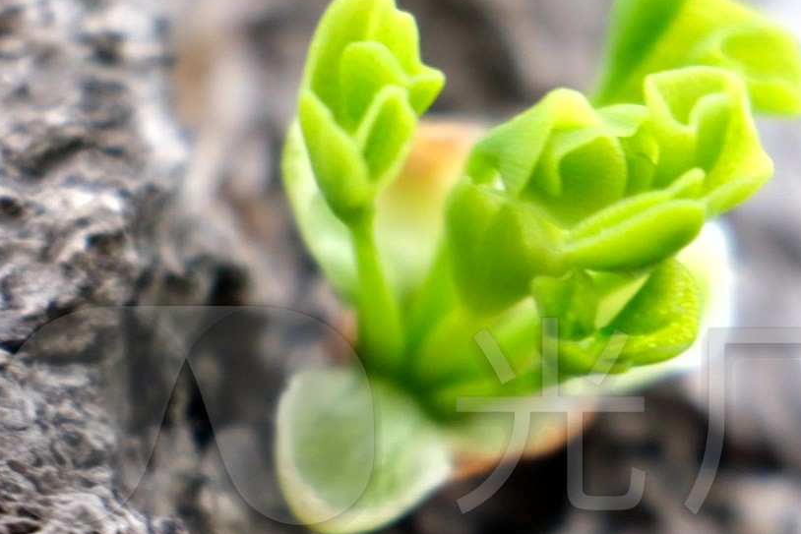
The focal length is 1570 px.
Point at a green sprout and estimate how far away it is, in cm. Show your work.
Location: (515, 231)
Edges: (282, 487), (742, 5)
Size in pixels = sqrt((742 - 282)^2 + (487 - 5)^2) = 666 px
Actual size: about 1.8 cm
Depth = focal length * actual size / size in pixels = 1570 * 1.8 / 666 = 4.2 cm
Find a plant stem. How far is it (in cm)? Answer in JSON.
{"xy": [375, 299], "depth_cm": 4.5}
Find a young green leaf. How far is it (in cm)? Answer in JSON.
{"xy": [362, 97], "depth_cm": 4.1}
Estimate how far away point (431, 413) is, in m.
0.048
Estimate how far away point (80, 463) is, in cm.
3.9
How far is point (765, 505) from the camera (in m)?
0.056
